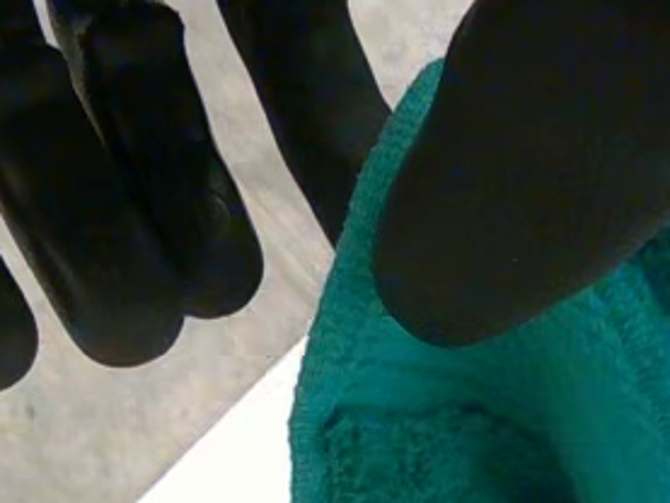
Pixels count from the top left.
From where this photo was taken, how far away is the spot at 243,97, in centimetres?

69 centimetres

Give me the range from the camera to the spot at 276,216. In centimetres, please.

70 centimetres

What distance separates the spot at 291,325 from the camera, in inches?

28 inches

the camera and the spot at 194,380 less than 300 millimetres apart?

no

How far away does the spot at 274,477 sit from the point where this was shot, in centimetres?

53 centimetres

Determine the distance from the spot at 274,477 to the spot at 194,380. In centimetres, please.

17 centimetres

